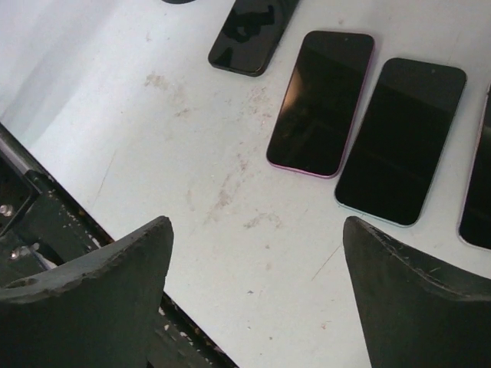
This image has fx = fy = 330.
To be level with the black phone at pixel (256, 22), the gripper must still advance 285 millimeters.
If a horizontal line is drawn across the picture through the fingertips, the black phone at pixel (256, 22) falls above it.
